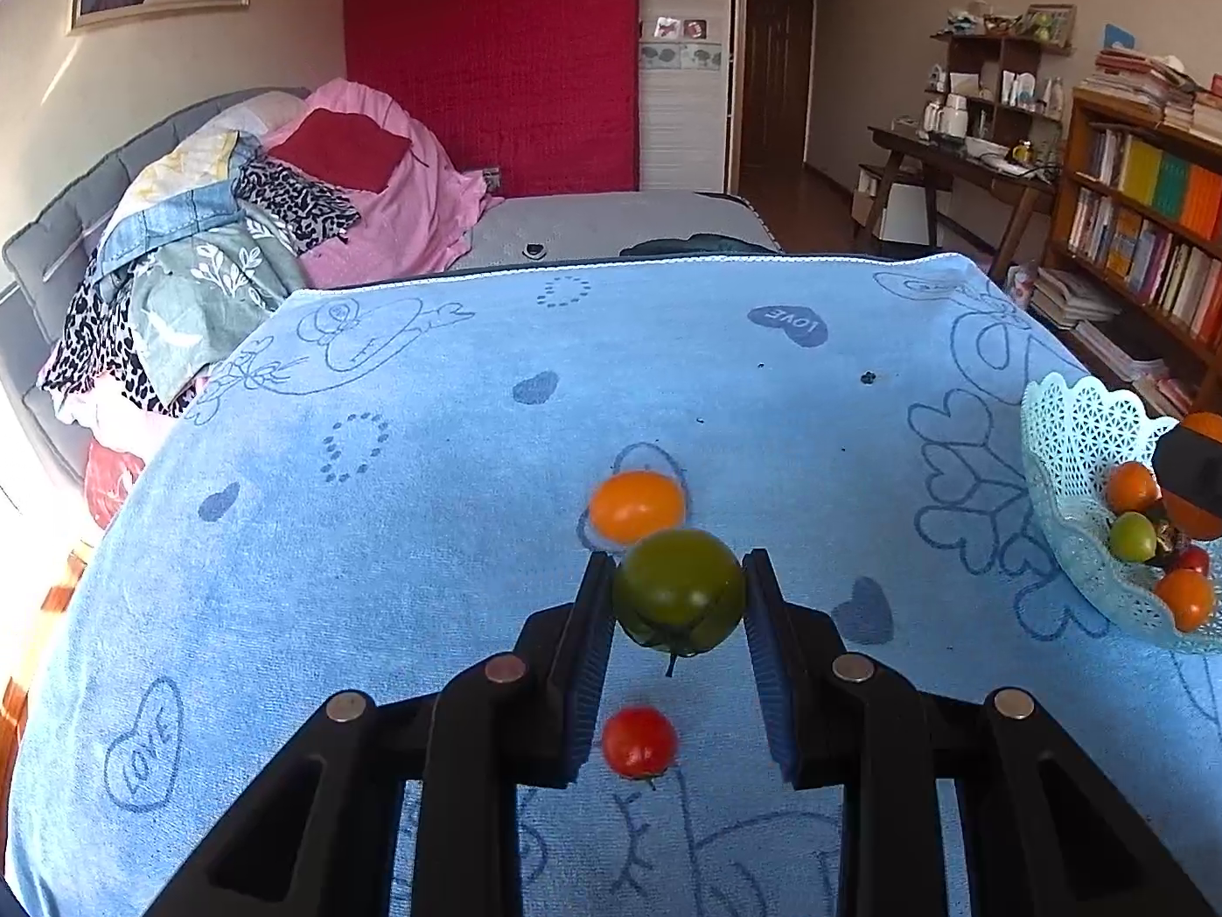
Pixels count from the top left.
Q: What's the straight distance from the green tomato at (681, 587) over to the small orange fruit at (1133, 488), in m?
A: 0.309 metres
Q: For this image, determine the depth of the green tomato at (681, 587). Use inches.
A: 4.3 inches
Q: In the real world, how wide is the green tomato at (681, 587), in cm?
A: 2.9 centimetres
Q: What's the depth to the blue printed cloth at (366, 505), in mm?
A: 264 millimetres
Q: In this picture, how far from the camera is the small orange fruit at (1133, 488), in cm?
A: 24.2 centimetres
